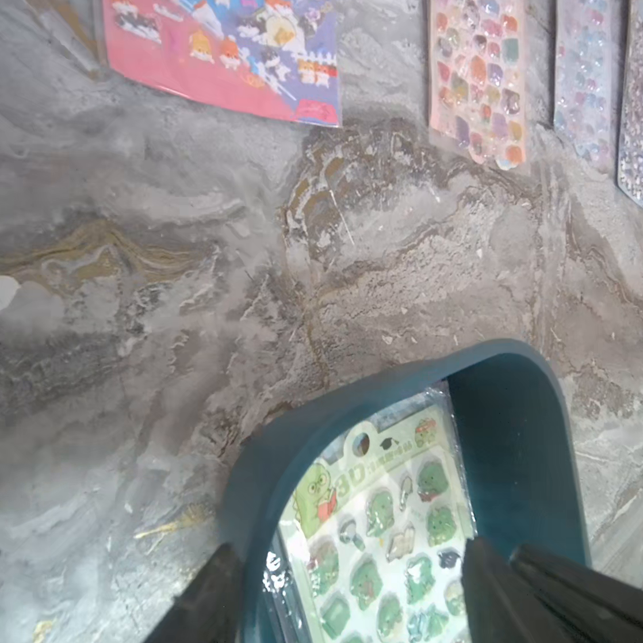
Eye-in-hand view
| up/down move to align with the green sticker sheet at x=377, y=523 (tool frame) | down 6.2 cm |
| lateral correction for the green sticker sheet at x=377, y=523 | right 1.1 cm |
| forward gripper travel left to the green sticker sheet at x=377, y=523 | 5.9 cm |
